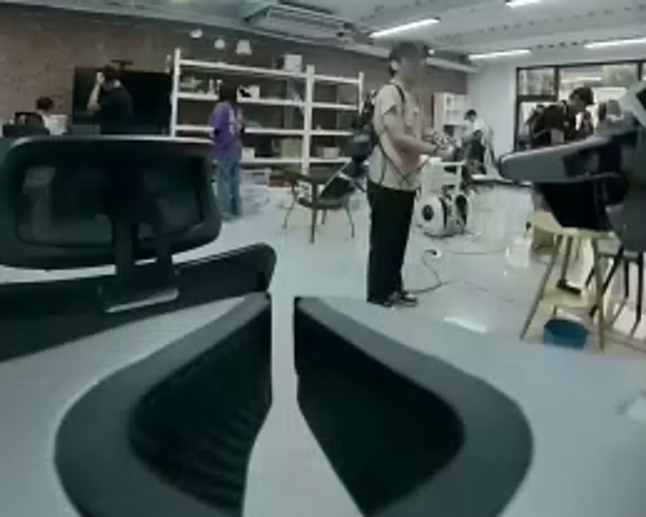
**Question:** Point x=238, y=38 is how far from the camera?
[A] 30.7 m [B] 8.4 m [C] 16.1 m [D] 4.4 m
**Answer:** [D]

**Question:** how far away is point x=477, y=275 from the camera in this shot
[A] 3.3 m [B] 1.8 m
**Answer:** [A]

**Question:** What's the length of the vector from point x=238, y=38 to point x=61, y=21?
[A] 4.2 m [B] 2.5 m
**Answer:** [B]

